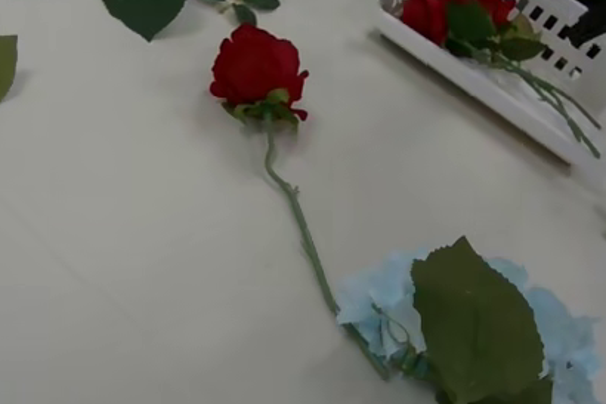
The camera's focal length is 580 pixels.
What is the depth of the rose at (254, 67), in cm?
49.0
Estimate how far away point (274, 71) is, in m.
0.479
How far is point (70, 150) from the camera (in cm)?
40.7
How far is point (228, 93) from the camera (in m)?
0.503
